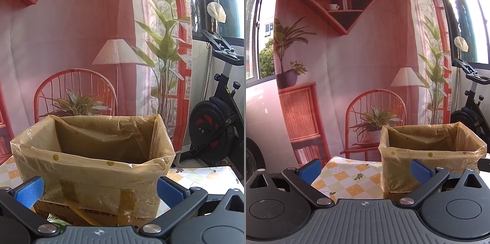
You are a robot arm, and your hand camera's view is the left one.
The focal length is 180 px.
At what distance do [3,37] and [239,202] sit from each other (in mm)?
824

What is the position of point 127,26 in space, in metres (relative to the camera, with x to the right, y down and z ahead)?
(0.037, -0.446, 0.748)

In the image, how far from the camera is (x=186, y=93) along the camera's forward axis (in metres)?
1.035

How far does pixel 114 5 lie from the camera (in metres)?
0.685

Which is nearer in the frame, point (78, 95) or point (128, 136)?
point (128, 136)

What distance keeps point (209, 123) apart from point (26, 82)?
3.883 feet

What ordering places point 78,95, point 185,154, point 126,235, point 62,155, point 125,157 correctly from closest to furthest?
1. point 126,235
2. point 62,155
3. point 125,157
4. point 78,95
5. point 185,154

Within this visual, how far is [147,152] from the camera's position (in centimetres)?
45.4

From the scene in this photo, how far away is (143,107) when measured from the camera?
95.7 centimetres

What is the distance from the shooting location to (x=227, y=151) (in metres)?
1.081

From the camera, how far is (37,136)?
0.379 metres

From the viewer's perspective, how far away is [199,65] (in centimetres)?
134.3

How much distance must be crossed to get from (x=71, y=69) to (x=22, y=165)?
1.777 feet

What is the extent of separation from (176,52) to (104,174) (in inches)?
33.73

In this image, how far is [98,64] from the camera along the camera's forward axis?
770mm

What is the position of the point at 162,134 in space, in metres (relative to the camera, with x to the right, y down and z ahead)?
(0.079, 0.024, 0.337)

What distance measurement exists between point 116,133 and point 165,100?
2.059 feet

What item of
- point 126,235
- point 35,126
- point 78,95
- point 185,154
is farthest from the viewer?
point 185,154

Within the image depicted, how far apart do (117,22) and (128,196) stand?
0.729m

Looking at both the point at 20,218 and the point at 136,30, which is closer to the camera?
the point at 20,218

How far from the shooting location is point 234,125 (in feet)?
3.275

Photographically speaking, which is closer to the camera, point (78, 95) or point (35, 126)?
point (35, 126)

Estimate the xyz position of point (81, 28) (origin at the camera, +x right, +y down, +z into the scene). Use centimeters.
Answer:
(-16.1, -40.7, 67.5)
